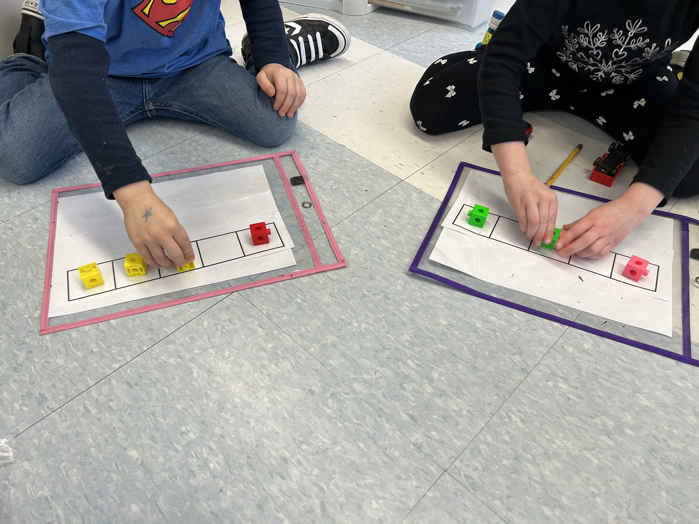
Input: What is the true length of the black converse shoe at pixel (309, 39), not its size in pixels?
Output: 181 mm.
Input: Compared to 100 mm, is the black converse shoe at pixel (309, 39) wider?
Output: No.
Input: how wide the yellow pencil at pixel (564, 164) is?
Output: 7 mm.
Input: dist the black converse shoe at pixel (309, 39) to the yellow pencil at pixel (564, 164)?
Output: 463 mm.
